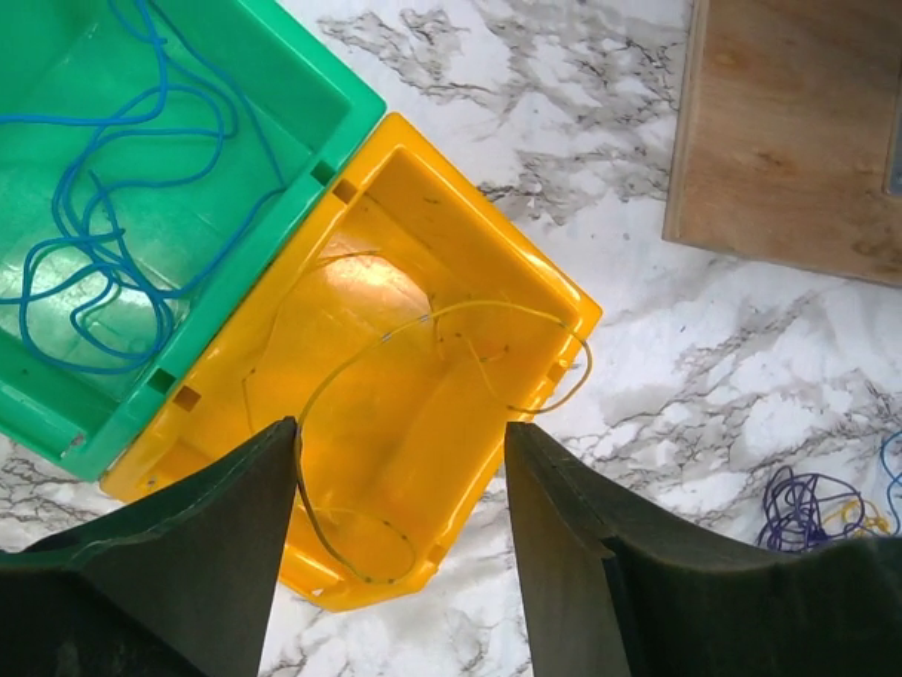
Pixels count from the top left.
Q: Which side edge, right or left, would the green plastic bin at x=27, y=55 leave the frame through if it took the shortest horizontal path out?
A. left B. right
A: A.
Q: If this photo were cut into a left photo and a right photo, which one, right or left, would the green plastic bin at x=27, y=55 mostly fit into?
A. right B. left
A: B.
